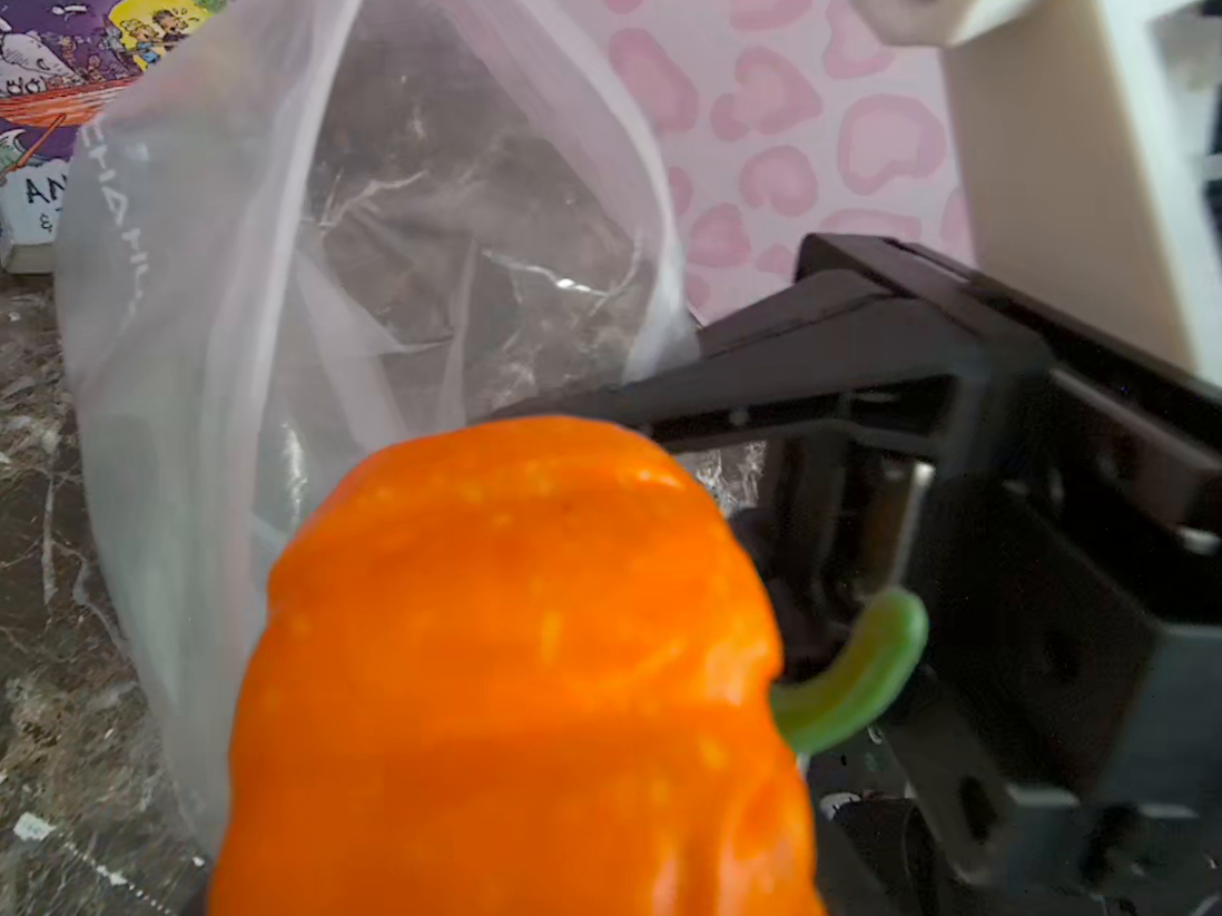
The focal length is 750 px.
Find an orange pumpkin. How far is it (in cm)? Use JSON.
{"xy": [521, 827], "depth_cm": 5.5}
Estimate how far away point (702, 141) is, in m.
0.600
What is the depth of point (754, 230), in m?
0.616
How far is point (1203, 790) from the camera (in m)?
0.095
